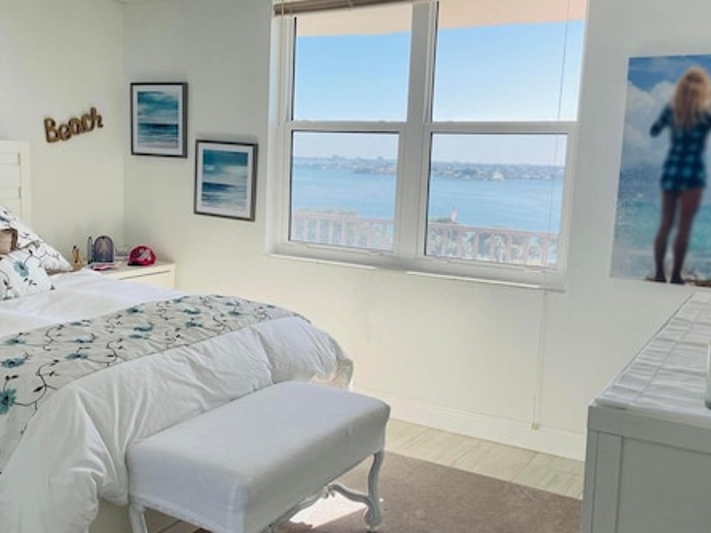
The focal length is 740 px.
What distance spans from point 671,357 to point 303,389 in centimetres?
134

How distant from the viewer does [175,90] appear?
14.5 feet

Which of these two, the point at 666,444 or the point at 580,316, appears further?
the point at 580,316

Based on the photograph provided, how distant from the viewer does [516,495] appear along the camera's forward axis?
308cm

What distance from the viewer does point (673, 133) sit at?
3132 mm

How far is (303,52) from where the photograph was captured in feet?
13.6

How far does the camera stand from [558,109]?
11.4 feet

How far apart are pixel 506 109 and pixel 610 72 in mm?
515

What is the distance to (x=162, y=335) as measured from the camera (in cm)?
251

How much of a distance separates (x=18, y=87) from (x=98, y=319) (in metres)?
1.94

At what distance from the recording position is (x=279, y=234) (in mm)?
4300

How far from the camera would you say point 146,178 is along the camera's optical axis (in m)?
4.63

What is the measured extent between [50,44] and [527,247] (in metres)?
2.85

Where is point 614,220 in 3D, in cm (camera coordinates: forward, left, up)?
(331, -113, 20)

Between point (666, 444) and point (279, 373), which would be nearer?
point (666, 444)

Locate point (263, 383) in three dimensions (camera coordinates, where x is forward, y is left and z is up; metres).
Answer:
(2.64, 0.33, -0.42)

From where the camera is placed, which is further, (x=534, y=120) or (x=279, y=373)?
(x=534, y=120)

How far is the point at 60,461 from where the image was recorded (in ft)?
6.22

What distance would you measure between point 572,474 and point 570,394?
369mm

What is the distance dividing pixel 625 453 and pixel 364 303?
2.72 m

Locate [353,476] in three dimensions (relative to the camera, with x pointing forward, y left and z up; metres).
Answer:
(3.15, 0.01, -0.89)

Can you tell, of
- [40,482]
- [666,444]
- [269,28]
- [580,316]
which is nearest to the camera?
[666,444]

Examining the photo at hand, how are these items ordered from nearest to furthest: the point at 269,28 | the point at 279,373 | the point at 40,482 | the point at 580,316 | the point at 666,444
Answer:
the point at 666,444, the point at 40,482, the point at 279,373, the point at 580,316, the point at 269,28
